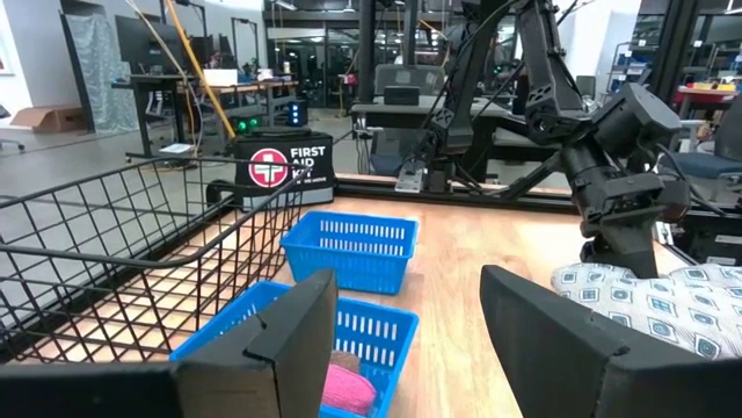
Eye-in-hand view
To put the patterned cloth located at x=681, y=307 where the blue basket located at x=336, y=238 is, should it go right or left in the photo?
left
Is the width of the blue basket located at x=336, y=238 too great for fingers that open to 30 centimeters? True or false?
False
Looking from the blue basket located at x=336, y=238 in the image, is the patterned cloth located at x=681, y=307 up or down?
down
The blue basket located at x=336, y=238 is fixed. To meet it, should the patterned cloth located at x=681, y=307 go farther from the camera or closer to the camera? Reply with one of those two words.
farther
